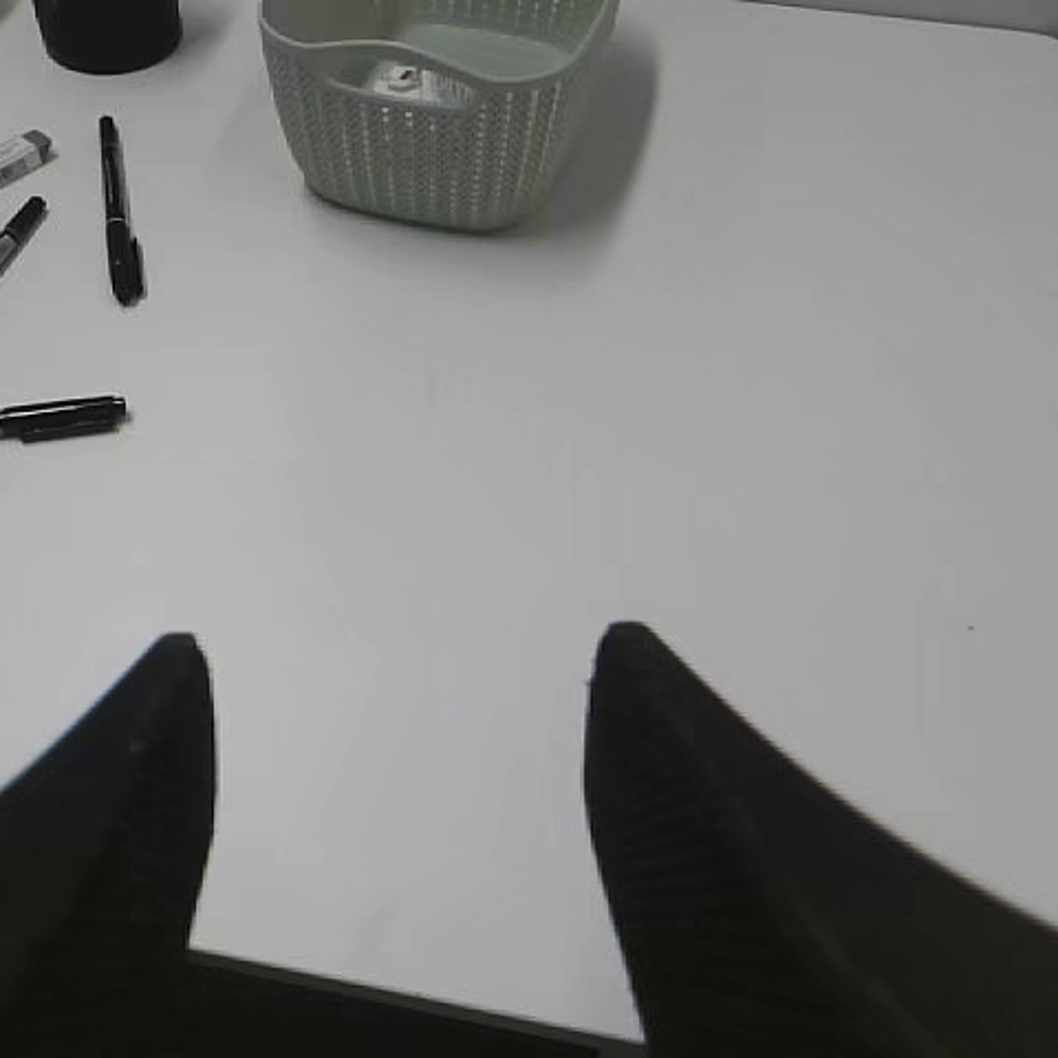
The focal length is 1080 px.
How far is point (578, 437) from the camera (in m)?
0.437
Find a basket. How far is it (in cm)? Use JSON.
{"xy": [428, 111], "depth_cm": 46.0}
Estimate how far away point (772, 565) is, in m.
0.399
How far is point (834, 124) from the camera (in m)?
0.571
